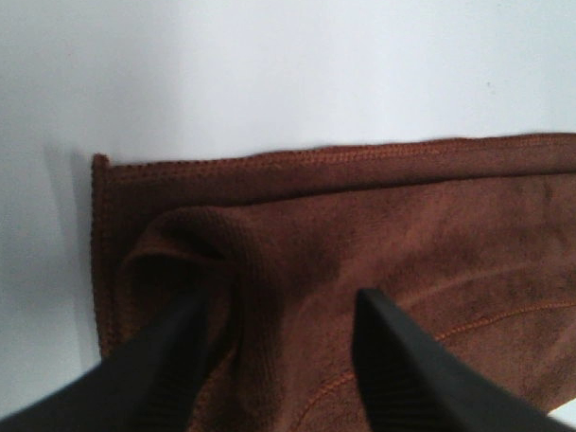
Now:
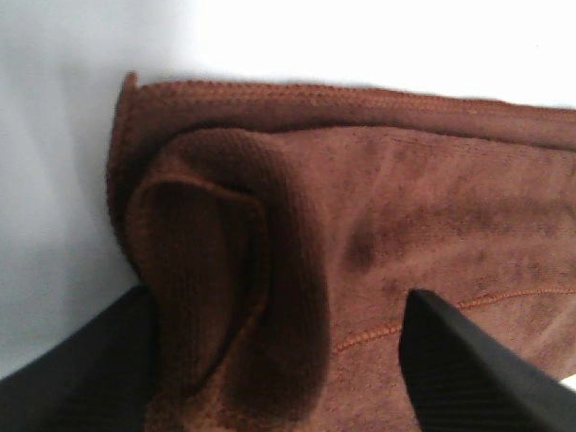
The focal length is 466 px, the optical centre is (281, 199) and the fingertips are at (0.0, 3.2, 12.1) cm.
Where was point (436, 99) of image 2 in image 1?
[395, 146]
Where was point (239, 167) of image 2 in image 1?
[210, 240]
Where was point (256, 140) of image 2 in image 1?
[225, 218]
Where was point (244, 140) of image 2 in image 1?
[214, 217]
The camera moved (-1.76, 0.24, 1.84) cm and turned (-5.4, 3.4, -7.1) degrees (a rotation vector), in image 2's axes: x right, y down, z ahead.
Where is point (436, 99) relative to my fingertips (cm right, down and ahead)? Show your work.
Same point in image 1: (395, 146)
Lens distortion: small
Corrected for the turn = (395, 146) rotated by (5.4, -3.4, 7.1) degrees = (376, 115)
Shift in x = 376 - 436 = -60 px
Pixels from centre = 376 - 281 = 95 px
Depth = (focal length * move right - pixels from centre * move ahead) / shift = (466 * (-1.76) - 95 * 1.84) / (-60) = (-820.16 - 174.8) / (-60) = -994.96 / (-60) = 16.6 cm
Right of the camera = (x - centre x) * depth / focal length = (436 - 281) * 16.6 / 466 = 5.5 cm
Down from the camera = (y - centre y) * depth / focal length = (99 - 199) * 16.6 / 466 = -3.6 cm
From the fingertips = (right, down, depth) - fingertips = (5.5, -3.6, 16.6) - (0.0, 3.2, 12.1) = (5.5, -6.8, 4.5) cm
Between the fingers? no
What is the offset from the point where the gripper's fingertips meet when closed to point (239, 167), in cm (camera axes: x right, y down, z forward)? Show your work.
Same point in image 1: (210, 240)
Lens distortion: small
Corrected for the turn = (210, 240) rotated by (5.4, -3.4, 7.1) degrees = (180, 185)
Shift in x = 180 - 239 = -59 px
Pixels from centre = 180 - 281 = -101 px
Depth = (focal length * move right - pixels from centre * move ahead) / shift = (466 * (-1.76) - (-101) * 1.84) / (-59) = (-820.16 - (-185.84)) / (-59) = -634.32 / (-59) = 10.8 cm
Right of the camera = (x - centre x) * depth / focal length = (239 - 281) * 10.8 / 466 = -1.0 cm
Down from the camera = (y - centre y) * depth / focal length = (167 - 199) * 10.8 / 466 = -0.7 cm
From the fingertips = (right, down, depth) - fingertips = (-1.0, -0.7, 10.8) - (0.0, 3.2, 12.1) = (-1.0, -3.9, -1.3) cm
Between the fingers? no
